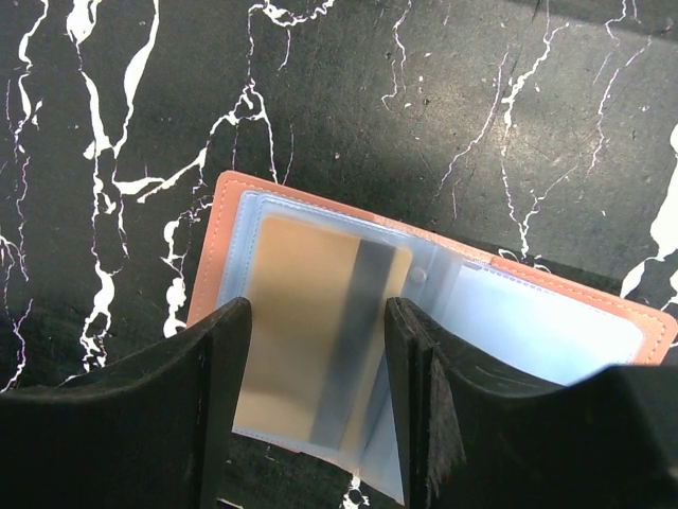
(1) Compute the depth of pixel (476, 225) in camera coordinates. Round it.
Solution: 14 centimetres
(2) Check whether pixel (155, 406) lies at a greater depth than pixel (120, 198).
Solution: no
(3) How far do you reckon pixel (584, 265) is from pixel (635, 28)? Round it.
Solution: 7 centimetres
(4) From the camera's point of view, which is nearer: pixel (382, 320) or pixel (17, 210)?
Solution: pixel (382, 320)
